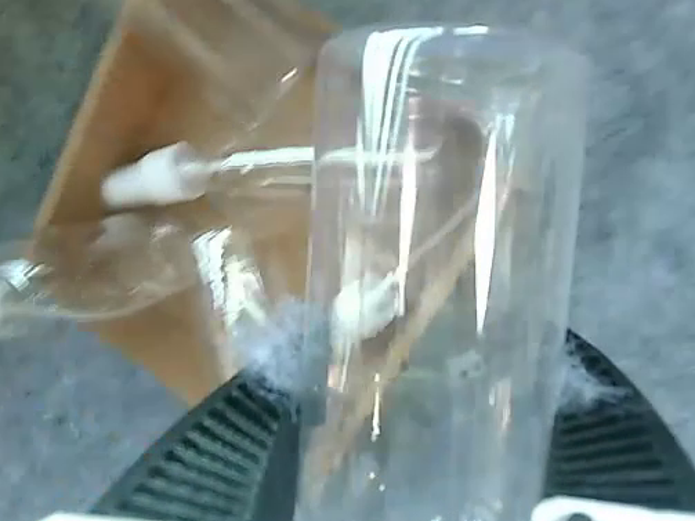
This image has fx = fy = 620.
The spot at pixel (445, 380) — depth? 0.11 m.
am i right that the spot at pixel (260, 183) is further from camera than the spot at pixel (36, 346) Nope.
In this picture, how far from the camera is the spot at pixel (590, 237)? 0.24 m.
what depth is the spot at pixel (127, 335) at 0.26 m.
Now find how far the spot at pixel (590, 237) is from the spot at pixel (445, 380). 0.15 m.
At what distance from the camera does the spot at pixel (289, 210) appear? 0.26 m.
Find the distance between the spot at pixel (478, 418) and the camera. 0.11 m.
